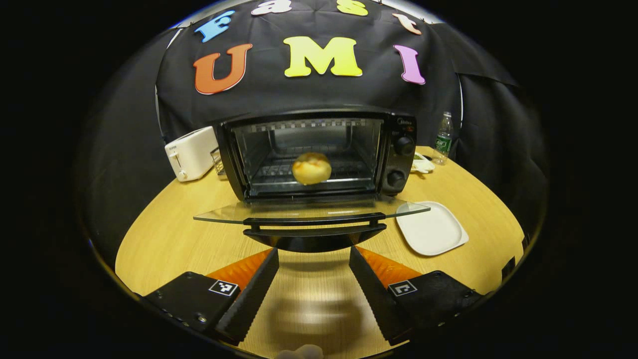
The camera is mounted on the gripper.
A curtain drawn across the picture starting from the right side would cover which first, the white toaster or the golden bun? Answer: the golden bun
Camera's view: is leftward or rightward the way to push the white toaster so it ends up touching the golden bun? Answer: rightward
